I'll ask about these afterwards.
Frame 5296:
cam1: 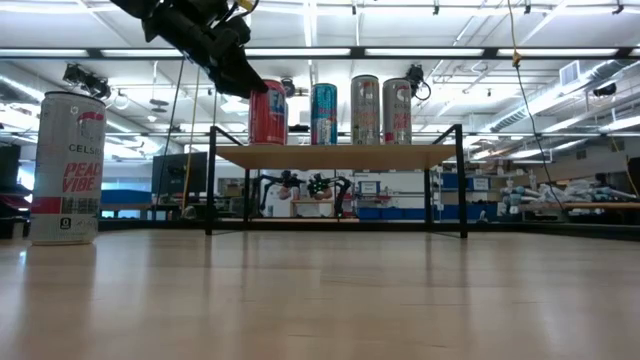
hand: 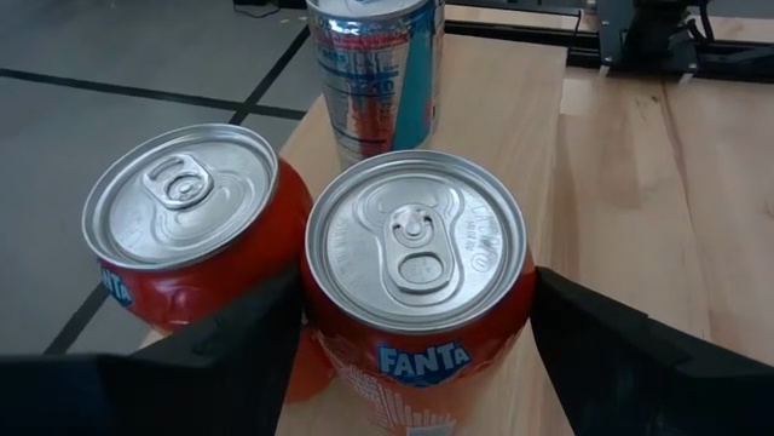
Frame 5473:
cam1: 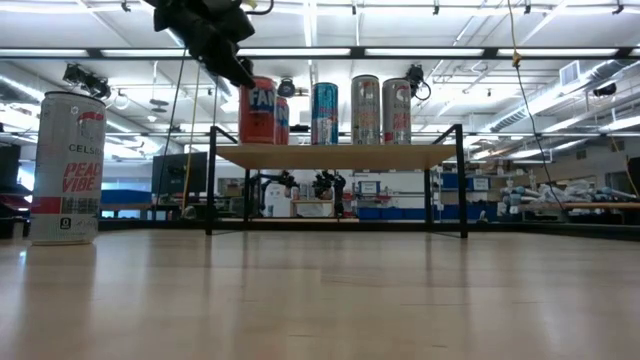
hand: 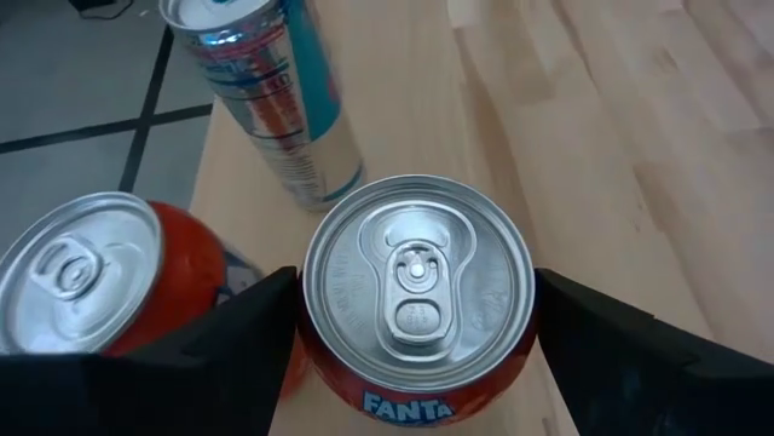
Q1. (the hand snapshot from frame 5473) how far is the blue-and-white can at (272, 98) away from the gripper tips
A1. 4.3 inches

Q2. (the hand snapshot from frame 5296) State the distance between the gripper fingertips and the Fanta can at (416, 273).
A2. 0.9 inches

